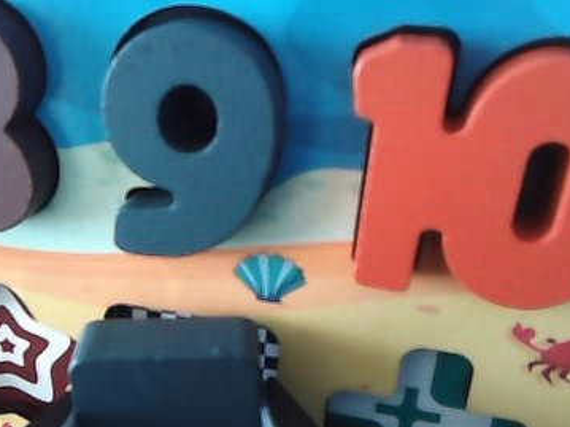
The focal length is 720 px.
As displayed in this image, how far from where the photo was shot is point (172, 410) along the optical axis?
0.110 m

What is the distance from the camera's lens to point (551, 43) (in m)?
0.119

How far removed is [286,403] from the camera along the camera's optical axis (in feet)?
0.360

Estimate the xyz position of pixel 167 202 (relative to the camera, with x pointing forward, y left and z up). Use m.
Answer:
(0.130, 0.021, 0.002)

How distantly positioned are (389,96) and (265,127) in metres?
0.020

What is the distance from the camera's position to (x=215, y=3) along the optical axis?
0.123 meters

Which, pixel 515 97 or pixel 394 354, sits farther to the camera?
pixel 394 354

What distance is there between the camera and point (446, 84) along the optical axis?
11.5 centimetres

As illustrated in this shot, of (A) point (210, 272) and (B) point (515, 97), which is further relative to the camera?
(A) point (210, 272)

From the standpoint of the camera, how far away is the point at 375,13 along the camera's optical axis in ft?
0.396

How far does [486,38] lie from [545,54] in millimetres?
10

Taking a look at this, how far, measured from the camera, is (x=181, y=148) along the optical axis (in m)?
0.125

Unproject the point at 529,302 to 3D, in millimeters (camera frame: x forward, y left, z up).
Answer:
(126, -41, -15)

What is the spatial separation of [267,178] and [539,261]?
4.7 centimetres

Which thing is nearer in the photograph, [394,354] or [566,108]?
[566,108]

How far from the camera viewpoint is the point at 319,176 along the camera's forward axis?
13.2 cm

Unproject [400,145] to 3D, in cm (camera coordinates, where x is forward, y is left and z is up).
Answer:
(11.9, -1.8, 1.1)

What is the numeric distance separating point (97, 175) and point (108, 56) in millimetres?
23

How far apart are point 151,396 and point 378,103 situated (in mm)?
58

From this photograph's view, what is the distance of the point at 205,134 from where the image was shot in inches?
5.07

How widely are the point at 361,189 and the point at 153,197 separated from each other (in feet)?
0.125
